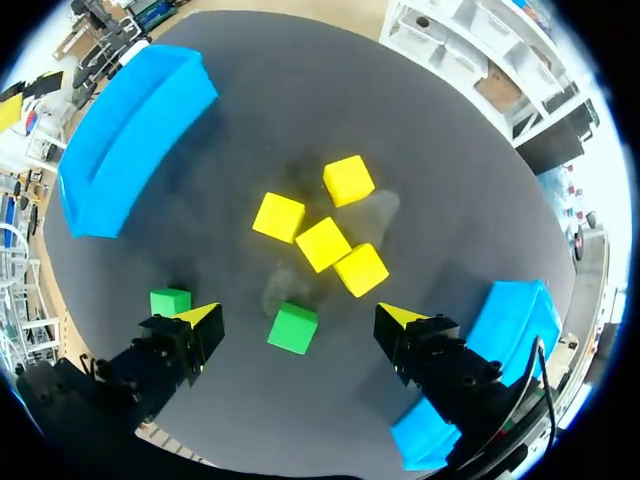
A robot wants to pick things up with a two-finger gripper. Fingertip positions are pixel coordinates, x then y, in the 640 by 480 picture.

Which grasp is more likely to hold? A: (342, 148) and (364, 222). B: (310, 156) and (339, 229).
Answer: A

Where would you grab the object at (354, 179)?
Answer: [[316, 197], [373, 175]]

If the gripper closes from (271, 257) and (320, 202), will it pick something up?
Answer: Yes

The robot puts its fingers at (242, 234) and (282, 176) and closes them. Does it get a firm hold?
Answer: No

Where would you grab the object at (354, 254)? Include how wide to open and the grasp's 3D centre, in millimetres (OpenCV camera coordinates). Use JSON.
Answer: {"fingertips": [[300, 275], [341, 213]], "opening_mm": 59, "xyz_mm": [11, 8, 168]}

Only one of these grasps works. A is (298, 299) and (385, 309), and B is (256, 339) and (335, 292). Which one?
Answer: B

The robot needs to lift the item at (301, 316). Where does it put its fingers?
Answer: [[266, 310], [324, 330]]

